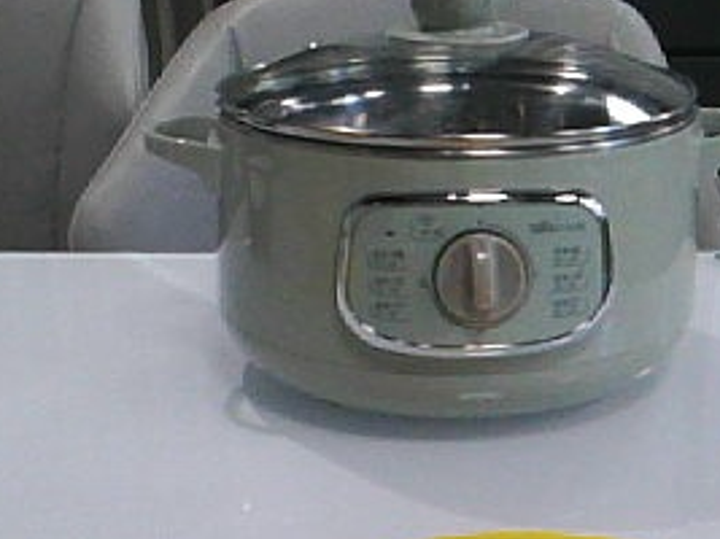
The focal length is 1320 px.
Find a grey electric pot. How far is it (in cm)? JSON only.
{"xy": [459, 189], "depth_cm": 56.0}
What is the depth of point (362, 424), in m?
0.63
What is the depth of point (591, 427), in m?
0.63
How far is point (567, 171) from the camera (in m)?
0.57
